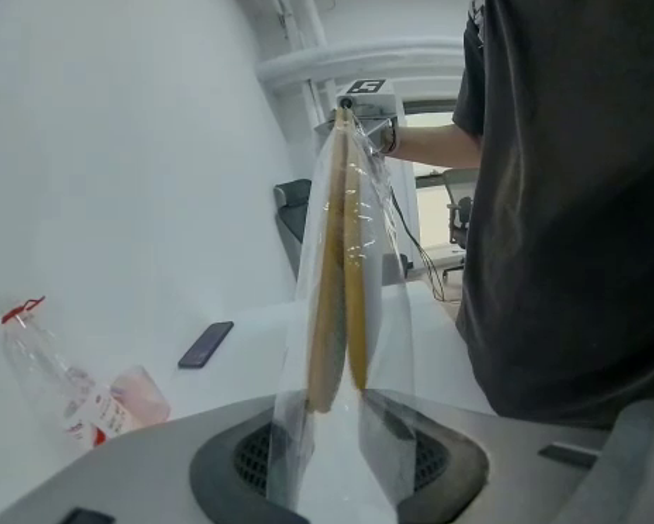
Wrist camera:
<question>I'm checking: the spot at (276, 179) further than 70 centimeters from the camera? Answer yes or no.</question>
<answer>Yes.</answer>
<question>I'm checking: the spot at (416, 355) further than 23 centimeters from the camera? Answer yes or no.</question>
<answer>Yes.</answer>
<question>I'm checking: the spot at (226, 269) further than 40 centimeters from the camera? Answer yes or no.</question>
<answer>Yes.</answer>
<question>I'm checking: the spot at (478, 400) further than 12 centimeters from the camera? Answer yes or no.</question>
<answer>Yes.</answer>
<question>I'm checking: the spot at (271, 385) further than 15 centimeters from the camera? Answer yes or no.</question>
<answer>Yes.</answer>
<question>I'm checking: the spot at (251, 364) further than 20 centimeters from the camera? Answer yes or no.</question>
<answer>Yes.</answer>
